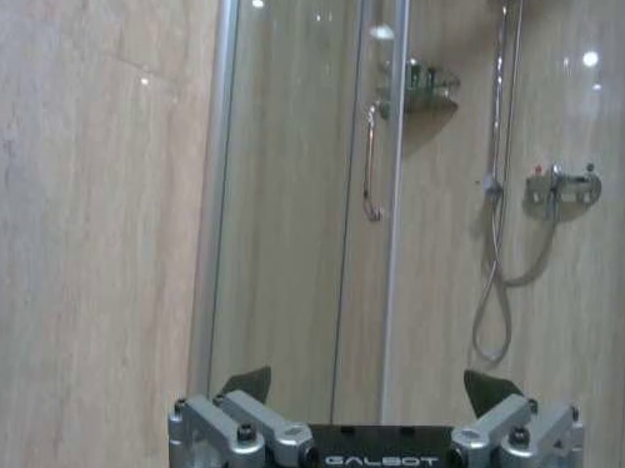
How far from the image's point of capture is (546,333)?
114.9cm

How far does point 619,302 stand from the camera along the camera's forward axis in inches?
41.01

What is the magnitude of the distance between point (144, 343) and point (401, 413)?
0.922 m

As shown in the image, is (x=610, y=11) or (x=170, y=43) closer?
(x=170, y=43)

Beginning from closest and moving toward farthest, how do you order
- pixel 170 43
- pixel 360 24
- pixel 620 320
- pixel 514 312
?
1. pixel 360 24
2. pixel 170 43
3. pixel 620 320
4. pixel 514 312

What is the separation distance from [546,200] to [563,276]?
175 mm

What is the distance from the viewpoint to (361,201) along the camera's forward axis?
0.679 m

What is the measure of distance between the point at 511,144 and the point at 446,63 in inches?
12.88

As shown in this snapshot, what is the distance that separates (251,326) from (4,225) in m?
0.425

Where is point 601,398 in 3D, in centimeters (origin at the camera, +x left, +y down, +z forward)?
(-78.7, 33.8, 104.4)

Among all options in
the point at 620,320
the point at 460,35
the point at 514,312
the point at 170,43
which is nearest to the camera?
the point at 170,43

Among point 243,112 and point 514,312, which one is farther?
point 514,312

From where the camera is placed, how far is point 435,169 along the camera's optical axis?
141.9 cm

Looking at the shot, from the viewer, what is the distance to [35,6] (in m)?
0.692

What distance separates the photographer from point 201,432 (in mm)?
167

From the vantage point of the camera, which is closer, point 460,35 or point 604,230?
point 604,230

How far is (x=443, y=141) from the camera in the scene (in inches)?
55.48

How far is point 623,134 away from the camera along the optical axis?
106.9 centimetres

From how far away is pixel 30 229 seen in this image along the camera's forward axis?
27.31 inches

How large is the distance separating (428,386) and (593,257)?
0.593 metres

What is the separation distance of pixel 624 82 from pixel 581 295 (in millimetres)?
461

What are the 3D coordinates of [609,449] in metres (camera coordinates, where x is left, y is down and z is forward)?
(-0.794, 0.435, 1.021)

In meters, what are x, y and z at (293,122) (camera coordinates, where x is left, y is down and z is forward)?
(0.040, -0.166, 0.826)
